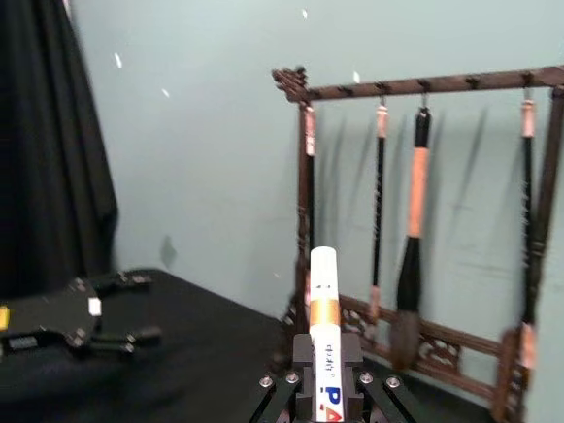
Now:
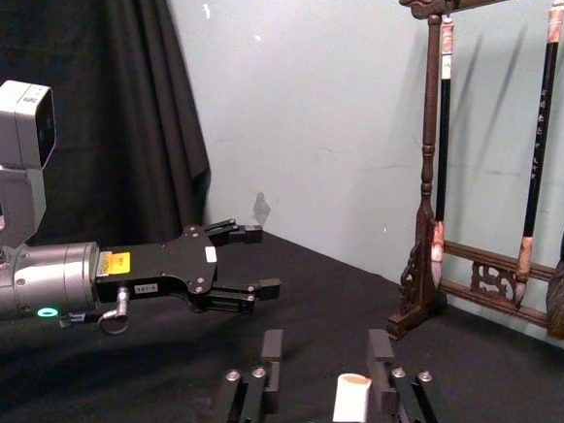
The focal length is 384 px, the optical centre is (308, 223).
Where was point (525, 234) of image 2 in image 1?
[373, 284]
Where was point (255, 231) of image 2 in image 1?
[144, 283]
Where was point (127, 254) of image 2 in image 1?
[5, 310]
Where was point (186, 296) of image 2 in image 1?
[67, 349]
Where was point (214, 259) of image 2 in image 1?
[97, 311]
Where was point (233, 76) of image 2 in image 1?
[142, 123]
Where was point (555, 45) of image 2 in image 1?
[382, 139]
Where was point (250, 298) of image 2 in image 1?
[130, 348]
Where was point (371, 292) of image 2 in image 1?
[262, 333]
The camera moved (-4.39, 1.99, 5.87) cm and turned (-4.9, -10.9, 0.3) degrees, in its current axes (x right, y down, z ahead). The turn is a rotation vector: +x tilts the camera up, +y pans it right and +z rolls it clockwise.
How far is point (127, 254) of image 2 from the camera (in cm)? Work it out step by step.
In image 1: (5, 310)
Lens distortion: small
With the camera's turn undone = (5, 310) rotated by (4.9, 10.9, -0.3) degrees = (113, 269)
Disparity in y = 269 - 254 = 15 px
Pixels from centre = 269 - 223 = 46 px
Depth = (focal length · move down - pixels from centre · move ahead) / disparity = (384 · 1.99 - 46 · 5.87) / 15 = (764.16 - 270.02) / 15 = 494.14 / 15 = 32.9 cm
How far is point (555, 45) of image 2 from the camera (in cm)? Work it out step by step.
In image 1: (382, 139)
Lens distortion: small
With the camera's turn undone = (382, 139) rotated by (4.9, 10.9, -0.3) degrees = (464, 97)
Disparity in x = 464 - 555 = -91 px
Pixels from centre = 464 - 308 = 156 px
Depth = (focal length · move right - pixels from centre · move ahead) / disparity = (384 · (-4.39) - 156 · 5.87) / (-91) = (-1685.76 - 915.72) / (-91) = -2601.48 / (-91) = 28.6 cm
